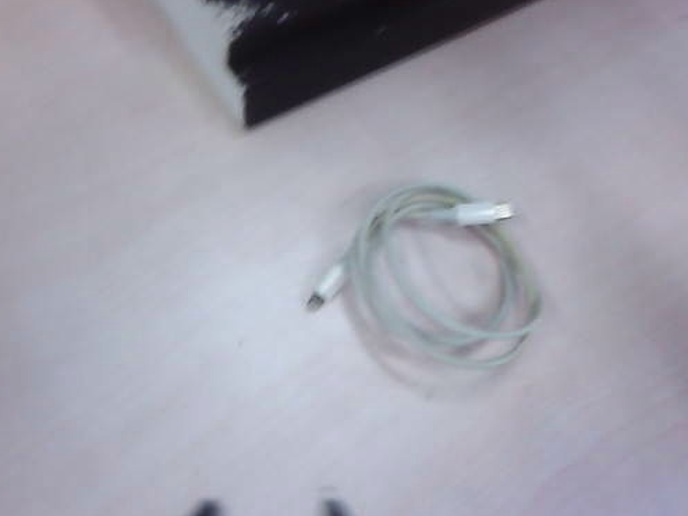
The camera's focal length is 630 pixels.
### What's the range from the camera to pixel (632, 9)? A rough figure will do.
around 36 centimetres

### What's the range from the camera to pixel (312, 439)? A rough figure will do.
around 24 centimetres

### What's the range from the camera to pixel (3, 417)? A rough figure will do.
around 22 centimetres

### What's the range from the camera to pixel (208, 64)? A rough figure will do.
around 28 centimetres

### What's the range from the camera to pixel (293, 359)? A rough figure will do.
around 25 centimetres

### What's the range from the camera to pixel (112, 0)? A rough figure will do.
around 30 centimetres

